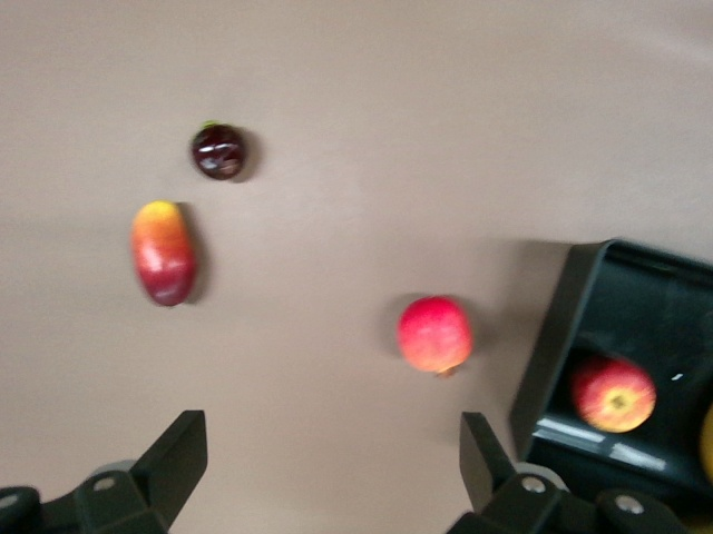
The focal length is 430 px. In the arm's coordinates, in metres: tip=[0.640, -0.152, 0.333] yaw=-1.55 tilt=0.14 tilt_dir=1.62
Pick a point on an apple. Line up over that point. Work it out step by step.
Apple: at (613, 394)
Spot straight below the gripper: (392, 298)
Offset right in the image ~ 0.213 m
Offset up in the image ~ -0.080 m
Image right, in the arm's axes = (cos(yaw), sin(yaw)) = (cos(-1.55), sin(-1.55)) = (0.021, -1.000)
Image up, in the arm's axes = (-sin(yaw), cos(yaw)) = (1.000, 0.021)
Move = offset right * image right + offset up * image up = 0.213 * (0.021, -1.000) + (-0.080) * (1.000, 0.021) = (-0.076, -0.215) m
Target = tip + move = (0.640, -0.152) + (-0.076, -0.215) = (0.564, -0.367) m
Length of the move = sqrt((-0.076)**2 + (-0.215)**2) = 0.228 m
Lined up already (within 0.02 m)? 0.228 >= 0.02, so no
